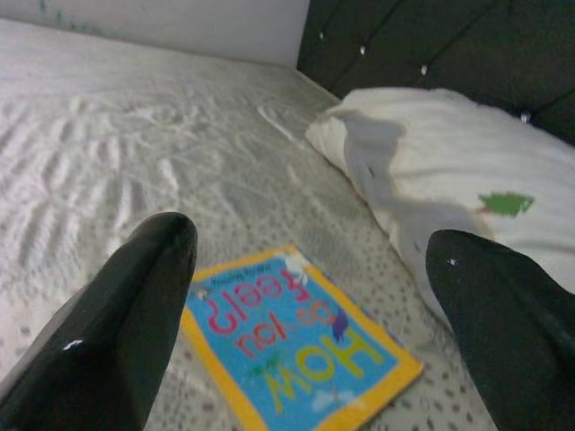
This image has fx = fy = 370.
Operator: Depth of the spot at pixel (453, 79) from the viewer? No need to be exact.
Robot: 792mm.
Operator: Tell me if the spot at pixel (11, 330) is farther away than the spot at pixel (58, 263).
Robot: No.
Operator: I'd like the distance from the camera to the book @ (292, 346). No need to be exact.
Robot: 310mm.
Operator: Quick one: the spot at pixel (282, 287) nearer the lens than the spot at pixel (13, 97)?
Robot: Yes.
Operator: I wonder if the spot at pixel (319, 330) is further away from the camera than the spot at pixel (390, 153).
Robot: No.
